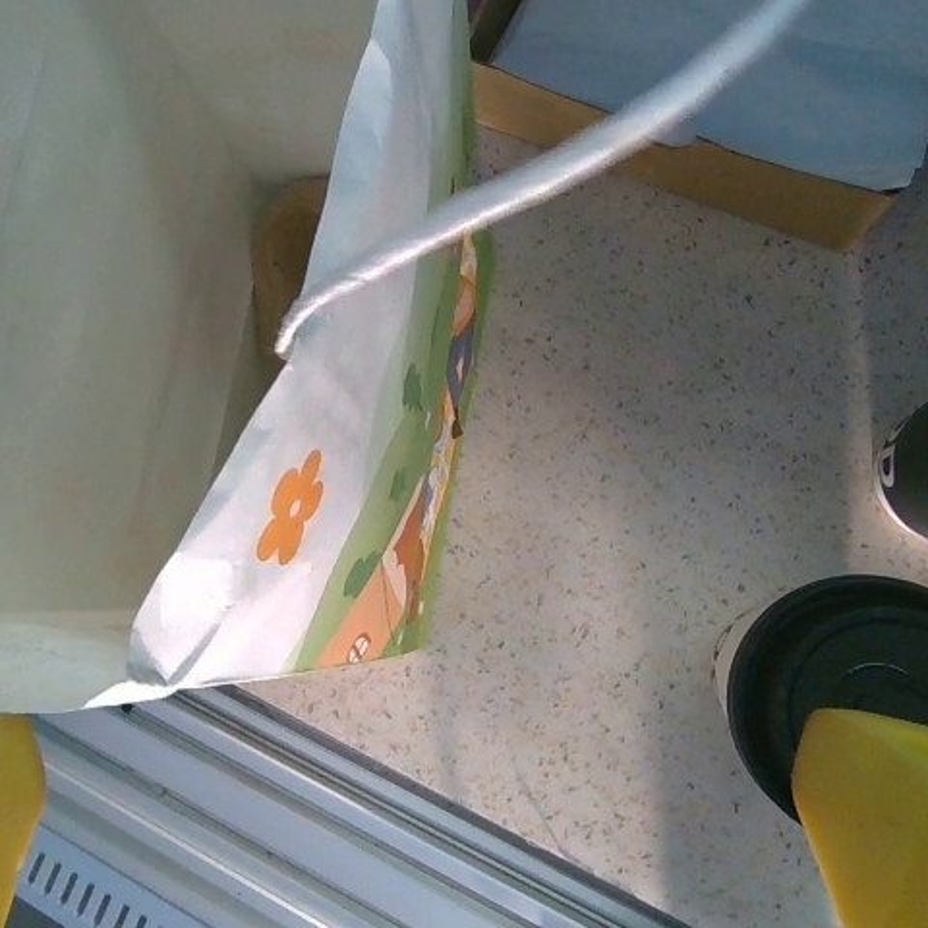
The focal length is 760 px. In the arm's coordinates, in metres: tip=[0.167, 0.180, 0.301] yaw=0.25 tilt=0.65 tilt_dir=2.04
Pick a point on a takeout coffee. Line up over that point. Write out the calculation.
Takeout coffee: pixel (867, 667)
Where the gripper would land: (515, 641)
Offset right in the image ~ 0.115 m
Offset up in the image ~ -0.003 m
Image right, in the arm's axes = (cos(yaw), sin(yaw)) = (cos(0.25), sin(0.25)) = (0.969, 0.247)
Image up, in the arm's axes = (-sin(yaw), cos(yaw)) = (-0.247, 0.969)
Move = offset right * image right + offset up * image up = 0.115 * (0.969, 0.247) + (-0.003) * (-0.247, 0.969) = (0.112, 0.025) m
Goal = tip + move = (0.167, 0.180) + (0.112, 0.025) = (0.279, 0.205) m
Distance to move = sqrt(0.112**2 + 0.025**2) = 0.115 m
Lined up before moving (within 0.02 m)? 0.115 >= 0.02, so no
